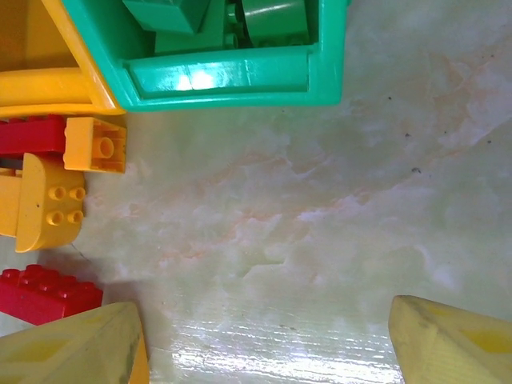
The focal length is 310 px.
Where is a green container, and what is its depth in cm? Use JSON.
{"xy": [294, 75], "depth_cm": 14.5}
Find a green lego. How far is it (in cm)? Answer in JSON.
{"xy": [180, 16], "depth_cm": 14.5}
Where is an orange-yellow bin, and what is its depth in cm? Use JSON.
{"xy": [50, 75], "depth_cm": 17.4}
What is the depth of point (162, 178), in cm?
20.5
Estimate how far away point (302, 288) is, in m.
0.18
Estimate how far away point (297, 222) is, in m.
0.18
